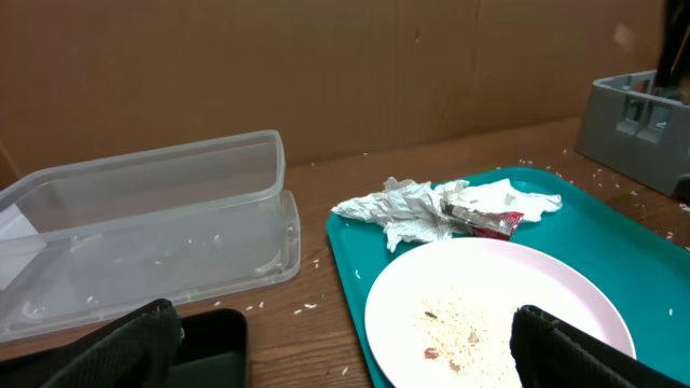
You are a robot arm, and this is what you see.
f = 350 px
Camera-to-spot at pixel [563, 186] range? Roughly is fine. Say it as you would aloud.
four hundred twenty-eight millimetres
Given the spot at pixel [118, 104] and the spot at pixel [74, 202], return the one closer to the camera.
the spot at pixel [74, 202]
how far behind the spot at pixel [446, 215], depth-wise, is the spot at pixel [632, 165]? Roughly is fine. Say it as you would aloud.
seventy-five millimetres
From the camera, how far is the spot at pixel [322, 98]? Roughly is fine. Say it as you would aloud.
five hundred sixty-nine millimetres
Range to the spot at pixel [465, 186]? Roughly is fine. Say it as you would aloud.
four hundred fourteen millimetres
